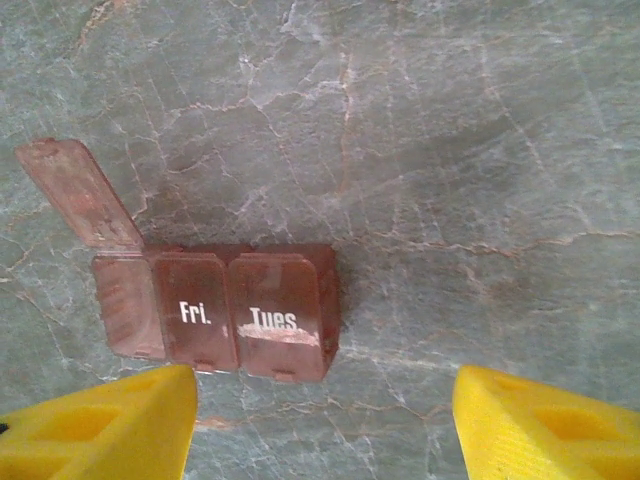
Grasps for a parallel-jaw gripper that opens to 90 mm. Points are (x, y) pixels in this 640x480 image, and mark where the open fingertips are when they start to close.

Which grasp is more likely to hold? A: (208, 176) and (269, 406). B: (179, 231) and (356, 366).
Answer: A

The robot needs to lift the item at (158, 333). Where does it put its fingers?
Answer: [[190, 126], [223, 374]]

